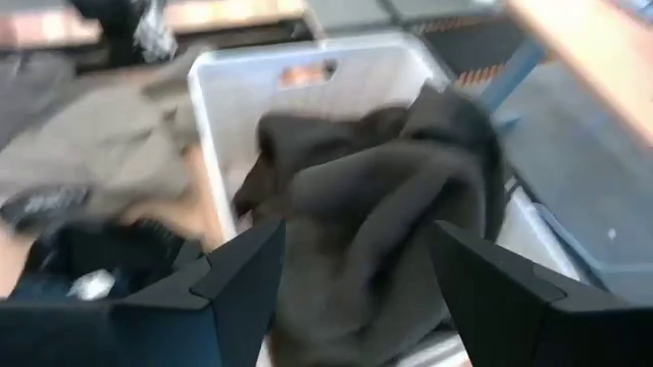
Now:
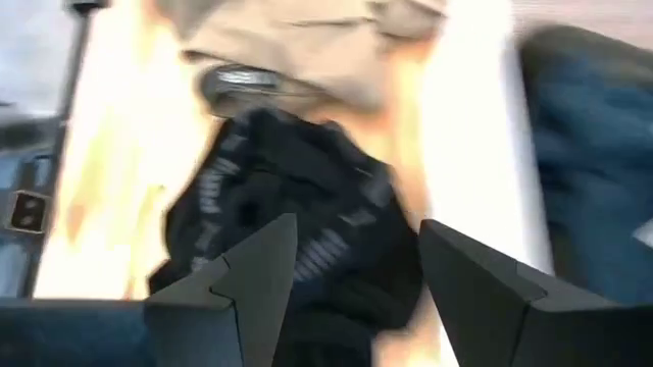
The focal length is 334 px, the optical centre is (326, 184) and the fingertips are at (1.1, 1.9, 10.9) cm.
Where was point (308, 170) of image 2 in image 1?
[124, 264]
